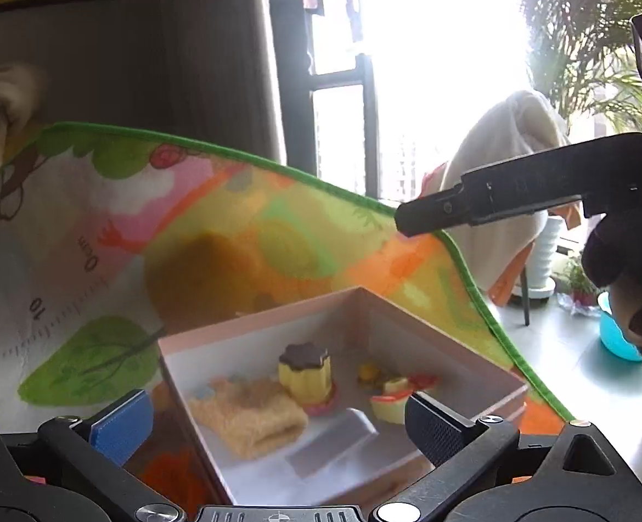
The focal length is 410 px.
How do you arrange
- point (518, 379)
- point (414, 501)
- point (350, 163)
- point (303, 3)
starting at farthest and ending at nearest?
1. point (350, 163)
2. point (303, 3)
3. point (518, 379)
4. point (414, 501)

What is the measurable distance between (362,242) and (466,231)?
2.594 feet

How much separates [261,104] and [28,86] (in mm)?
521

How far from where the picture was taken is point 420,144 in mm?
2628

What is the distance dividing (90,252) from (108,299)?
0.216 ft

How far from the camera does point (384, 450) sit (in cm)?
27.0

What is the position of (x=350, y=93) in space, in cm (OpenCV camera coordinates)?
(24.0, -125.4, 290.7)

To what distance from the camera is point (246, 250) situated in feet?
1.41

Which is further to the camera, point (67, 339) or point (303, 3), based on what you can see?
point (303, 3)

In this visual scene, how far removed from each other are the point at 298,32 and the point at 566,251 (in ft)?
5.69

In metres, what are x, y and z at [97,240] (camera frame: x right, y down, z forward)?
(-0.265, -0.029, 0.440)

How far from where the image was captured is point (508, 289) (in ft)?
3.81

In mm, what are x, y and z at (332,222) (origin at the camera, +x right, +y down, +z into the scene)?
(13, -43, 459)

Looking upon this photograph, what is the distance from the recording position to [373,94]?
2.71 meters

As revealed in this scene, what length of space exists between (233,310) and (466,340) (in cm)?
24.1

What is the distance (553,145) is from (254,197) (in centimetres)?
106.1

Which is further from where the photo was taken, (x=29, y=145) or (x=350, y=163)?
(x=350, y=163)

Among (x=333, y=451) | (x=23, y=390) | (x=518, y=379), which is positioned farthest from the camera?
(x=23, y=390)

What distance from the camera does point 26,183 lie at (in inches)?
18.48

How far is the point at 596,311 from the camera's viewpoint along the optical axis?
1.59 m

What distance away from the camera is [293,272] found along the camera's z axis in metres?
0.43

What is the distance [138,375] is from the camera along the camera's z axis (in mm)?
368

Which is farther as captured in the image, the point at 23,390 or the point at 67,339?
the point at 67,339
